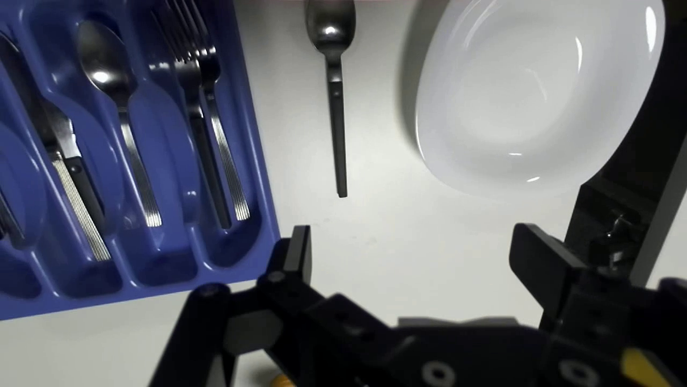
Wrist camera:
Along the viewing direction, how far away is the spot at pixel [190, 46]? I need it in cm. Around 29.5 cm.
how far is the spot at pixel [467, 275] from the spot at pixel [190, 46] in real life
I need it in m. Close to 0.378 m.
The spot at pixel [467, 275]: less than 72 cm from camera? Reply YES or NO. YES
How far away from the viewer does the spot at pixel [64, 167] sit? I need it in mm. Looks like 325 mm.
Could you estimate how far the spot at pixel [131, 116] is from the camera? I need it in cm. Around 31.4 cm.
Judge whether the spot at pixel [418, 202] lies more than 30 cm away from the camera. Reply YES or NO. YES
